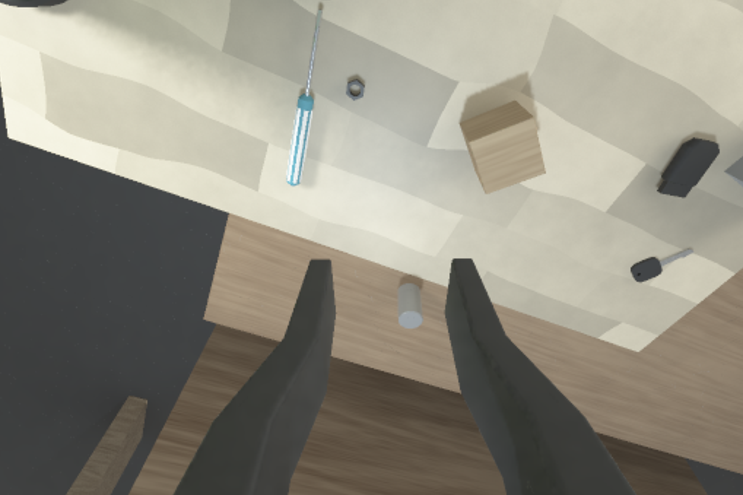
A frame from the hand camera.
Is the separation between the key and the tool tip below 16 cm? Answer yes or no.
No.

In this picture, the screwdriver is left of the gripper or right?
Left.

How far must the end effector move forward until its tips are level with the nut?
20.1 cm.

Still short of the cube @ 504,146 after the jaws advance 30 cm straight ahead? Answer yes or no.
No.

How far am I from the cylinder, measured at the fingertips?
25.1 cm.

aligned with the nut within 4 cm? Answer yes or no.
Yes.

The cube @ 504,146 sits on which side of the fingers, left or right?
Right.

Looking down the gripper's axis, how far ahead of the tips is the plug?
18.6 cm.

